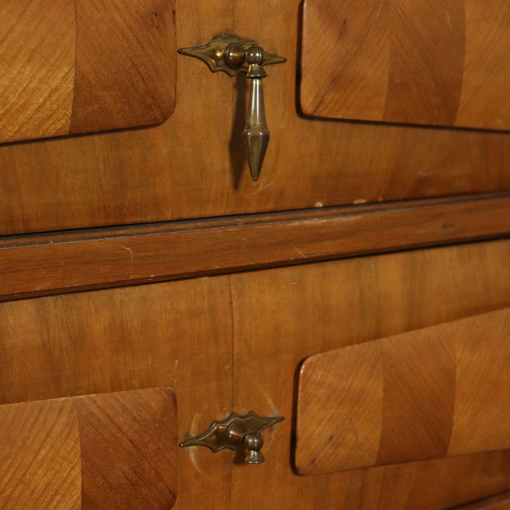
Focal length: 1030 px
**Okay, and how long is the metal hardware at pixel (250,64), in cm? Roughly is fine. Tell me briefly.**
Somewhere around 8 cm.

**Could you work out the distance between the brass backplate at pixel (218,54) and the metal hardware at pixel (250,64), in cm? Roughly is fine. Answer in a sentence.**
That's roughly 2 cm.

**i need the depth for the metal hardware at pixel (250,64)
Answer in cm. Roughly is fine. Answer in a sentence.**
I'd say 52 cm.

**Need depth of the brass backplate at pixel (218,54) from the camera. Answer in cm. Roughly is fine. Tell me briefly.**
53 cm.

